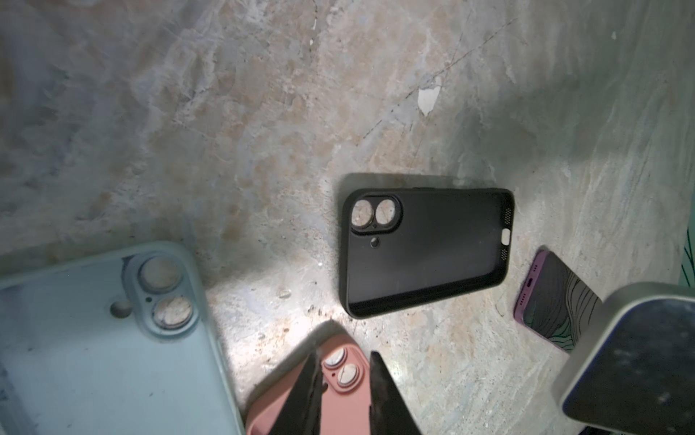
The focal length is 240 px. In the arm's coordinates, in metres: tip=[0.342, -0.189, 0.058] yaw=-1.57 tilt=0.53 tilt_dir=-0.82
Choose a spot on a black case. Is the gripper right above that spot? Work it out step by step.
Black case: pixel (424, 248)
Where the gripper would land: (304, 307)
Offset right in the picture ~ 0.087 m
Offset up in the picture ~ 0.025 m
Picture right, in the arm's axes = (cos(yaw), sin(yaw)) = (cos(-1.57), sin(-1.57)) = (0.001, -1.000)
Picture up, in the arm's axes = (-sin(yaw), cos(yaw)) = (1.000, 0.001)
Move = offset right * picture right + offset up * picture up = 0.087 * (0.001, -1.000) + 0.025 * (1.000, 0.001) = (0.025, -0.087) m
Target = tip + move = (0.342, -0.189) + (0.025, -0.087) = (0.367, -0.276) m
Length of the move = sqrt(0.025**2 + (-0.087)**2) = 0.091 m
Lined up (within 0.02 m)? 0.091 >= 0.02, so no
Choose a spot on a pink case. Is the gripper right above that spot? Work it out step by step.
Pink case: pixel (338, 376)
Where the gripper would land: (304, 307)
Offset right in the picture ~ 0.022 m
Offset up in the picture ~ -0.048 m
Picture right, in the arm's axes = (cos(yaw), sin(yaw)) = (cos(-1.57), sin(-1.57)) = (0.001, -1.000)
Picture up, in the arm's axes = (-sin(yaw), cos(yaw)) = (1.000, 0.001)
Move = offset right * picture right + offset up * picture up = 0.022 * (0.001, -1.000) + (-0.048) * (1.000, 0.001) = (-0.048, -0.022) m
Target = tip + move = (0.342, -0.189) + (-0.048, -0.022) = (0.294, -0.211) m
Length of the move = sqrt((-0.048)**2 + (-0.022)**2) = 0.053 m
Lined up (within 0.02 m)? 0.053 >= 0.02, so no
